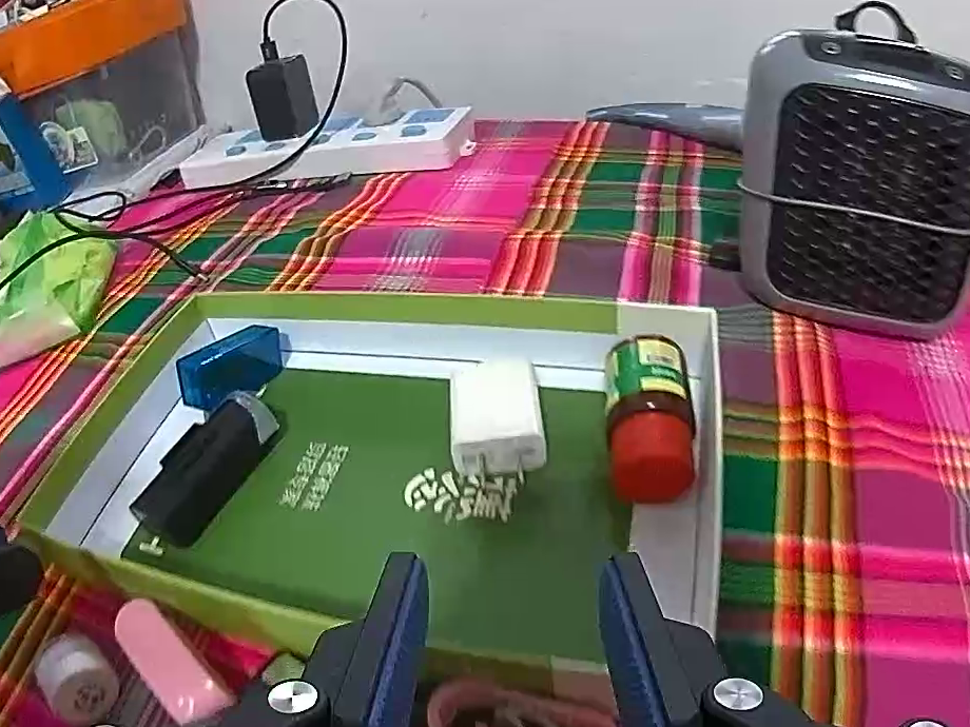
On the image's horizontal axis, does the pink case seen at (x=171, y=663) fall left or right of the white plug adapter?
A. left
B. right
A
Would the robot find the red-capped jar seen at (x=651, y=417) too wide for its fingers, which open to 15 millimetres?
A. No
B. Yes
B
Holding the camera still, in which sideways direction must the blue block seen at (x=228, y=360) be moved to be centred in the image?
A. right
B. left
A
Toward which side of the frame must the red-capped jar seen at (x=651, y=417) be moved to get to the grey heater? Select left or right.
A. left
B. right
B
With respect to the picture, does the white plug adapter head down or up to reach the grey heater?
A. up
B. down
A
